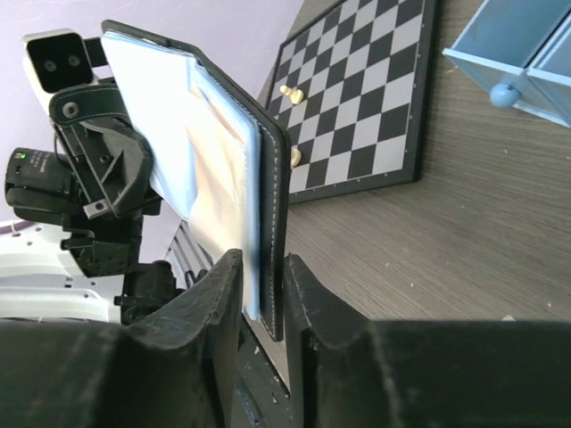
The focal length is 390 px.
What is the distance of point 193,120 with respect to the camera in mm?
163

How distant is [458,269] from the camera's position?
0.310 m

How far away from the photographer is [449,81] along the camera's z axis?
1.243 ft

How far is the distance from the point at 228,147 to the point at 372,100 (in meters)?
0.328

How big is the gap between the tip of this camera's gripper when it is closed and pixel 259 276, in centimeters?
0.7

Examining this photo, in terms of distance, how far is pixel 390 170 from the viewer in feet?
1.226

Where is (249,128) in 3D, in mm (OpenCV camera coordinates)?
(-12, -27, 122)

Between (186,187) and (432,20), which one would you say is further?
(432,20)

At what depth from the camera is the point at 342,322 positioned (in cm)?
8.0

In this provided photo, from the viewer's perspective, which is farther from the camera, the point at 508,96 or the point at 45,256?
the point at 45,256

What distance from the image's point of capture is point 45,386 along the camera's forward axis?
0.098 ft

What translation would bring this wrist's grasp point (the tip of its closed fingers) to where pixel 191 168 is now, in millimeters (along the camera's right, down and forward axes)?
(-37, -40, 38)

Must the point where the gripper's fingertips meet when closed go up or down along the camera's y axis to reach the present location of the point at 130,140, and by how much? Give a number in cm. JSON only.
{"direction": "up", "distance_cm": 6.0}

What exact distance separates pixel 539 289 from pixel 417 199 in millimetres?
129

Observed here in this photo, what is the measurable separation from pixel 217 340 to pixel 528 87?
0.886 feet

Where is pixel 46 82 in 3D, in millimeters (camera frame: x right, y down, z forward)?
(-187, -103, 292)

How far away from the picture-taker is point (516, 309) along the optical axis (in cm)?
26.7

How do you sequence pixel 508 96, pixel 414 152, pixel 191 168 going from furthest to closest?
1. pixel 414 152
2. pixel 508 96
3. pixel 191 168

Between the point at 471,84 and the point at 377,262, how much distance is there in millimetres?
185

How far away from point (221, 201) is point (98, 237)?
0.885 feet

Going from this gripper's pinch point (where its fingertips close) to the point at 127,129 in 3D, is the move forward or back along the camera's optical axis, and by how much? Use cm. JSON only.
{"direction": "forward", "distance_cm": 8.3}

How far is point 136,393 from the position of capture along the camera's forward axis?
0.036 metres

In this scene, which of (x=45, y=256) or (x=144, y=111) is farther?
(x=45, y=256)

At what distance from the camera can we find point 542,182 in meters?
0.282

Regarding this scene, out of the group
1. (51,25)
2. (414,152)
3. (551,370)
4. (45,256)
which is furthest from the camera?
(51,25)

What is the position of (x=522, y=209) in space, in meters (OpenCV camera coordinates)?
(0.172, -0.003, 0.285)

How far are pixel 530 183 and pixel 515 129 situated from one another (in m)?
0.050
